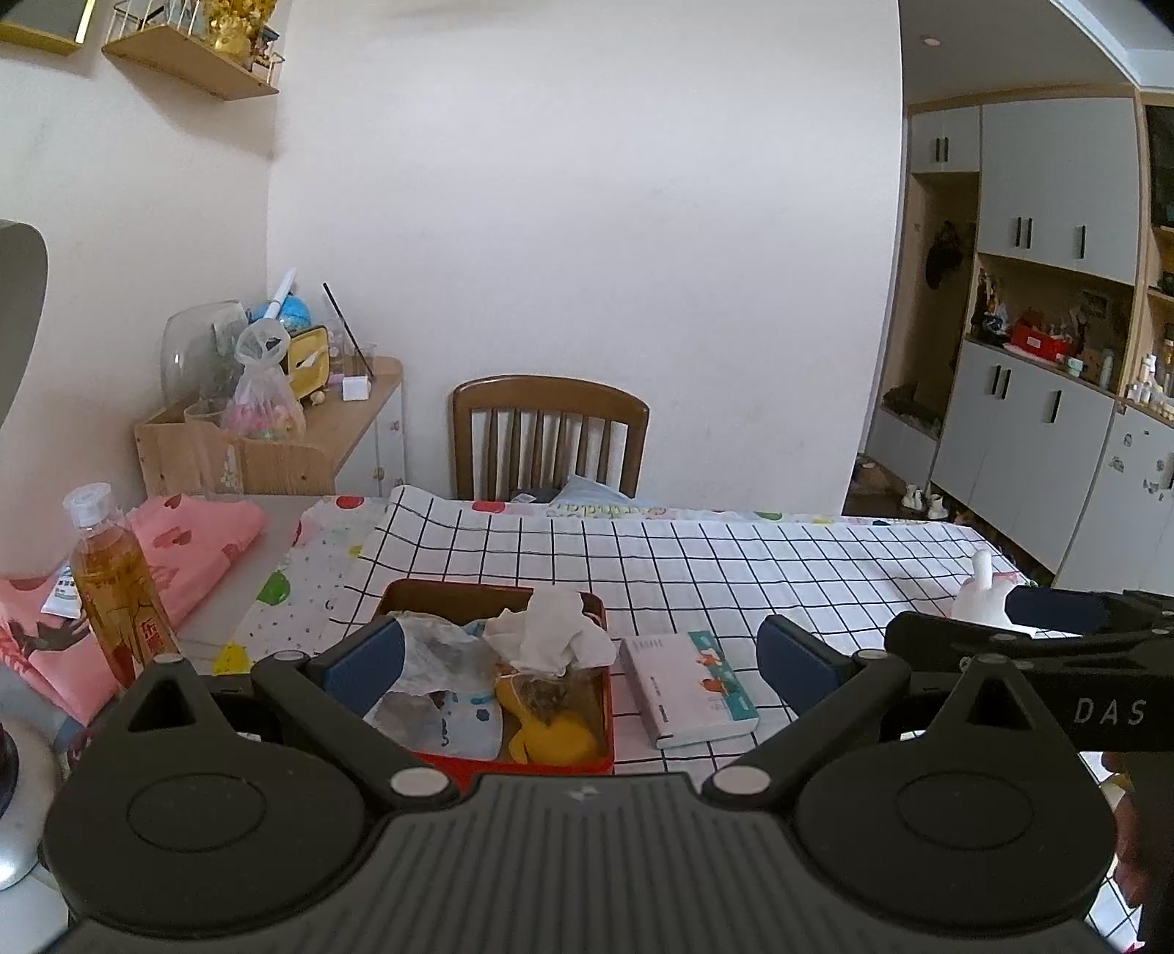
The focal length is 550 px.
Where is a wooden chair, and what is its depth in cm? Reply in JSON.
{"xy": [547, 434], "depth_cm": 132.3}
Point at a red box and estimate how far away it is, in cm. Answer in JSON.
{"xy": [596, 762], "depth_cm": 31.5}
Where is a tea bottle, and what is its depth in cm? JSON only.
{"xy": [118, 595], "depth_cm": 28.9}
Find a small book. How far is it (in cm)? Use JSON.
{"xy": [690, 687], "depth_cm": 41.4}
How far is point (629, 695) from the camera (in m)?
0.431
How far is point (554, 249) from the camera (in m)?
1.193
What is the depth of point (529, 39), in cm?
96.2
